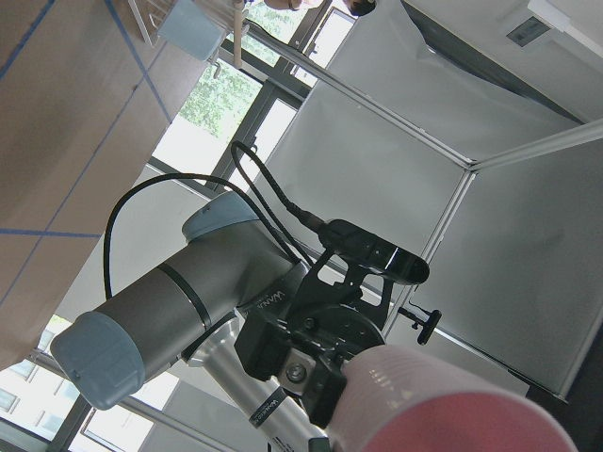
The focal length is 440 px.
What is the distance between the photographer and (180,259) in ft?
1.395

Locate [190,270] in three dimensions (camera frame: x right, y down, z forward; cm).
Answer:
(-10.5, 4.0, 41.2)

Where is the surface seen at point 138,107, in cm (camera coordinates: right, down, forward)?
(-37.8, -27.8, 100.9)

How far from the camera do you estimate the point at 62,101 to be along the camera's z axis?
692 mm

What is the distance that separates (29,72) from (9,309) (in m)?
0.587

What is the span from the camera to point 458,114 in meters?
2.954

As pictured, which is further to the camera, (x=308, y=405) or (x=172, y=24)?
(x=172, y=24)

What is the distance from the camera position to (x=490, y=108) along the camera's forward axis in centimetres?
299.6

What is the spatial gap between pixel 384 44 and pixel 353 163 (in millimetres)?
855

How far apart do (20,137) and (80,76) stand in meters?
0.140

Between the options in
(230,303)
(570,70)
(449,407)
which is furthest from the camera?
(570,70)

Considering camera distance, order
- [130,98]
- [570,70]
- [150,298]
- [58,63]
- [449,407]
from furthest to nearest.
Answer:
1. [570,70]
2. [130,98]
3. [58,63]
4. [150,298]
5. [449,407]

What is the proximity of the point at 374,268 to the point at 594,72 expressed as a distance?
2.913m

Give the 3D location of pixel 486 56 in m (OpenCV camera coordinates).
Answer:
(1.243, -1.163, 2.946)

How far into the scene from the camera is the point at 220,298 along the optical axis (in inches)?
16.46

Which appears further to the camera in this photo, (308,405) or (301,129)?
(301,129)

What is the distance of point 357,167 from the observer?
2726 millimetres

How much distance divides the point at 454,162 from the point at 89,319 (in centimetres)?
133.0

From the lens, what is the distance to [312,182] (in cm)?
268.9

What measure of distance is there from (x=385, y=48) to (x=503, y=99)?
2.938 feet

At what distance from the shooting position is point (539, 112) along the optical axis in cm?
303.8

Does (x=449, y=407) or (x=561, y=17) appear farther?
(x=561, y=17)

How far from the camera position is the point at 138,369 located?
14.48 inches
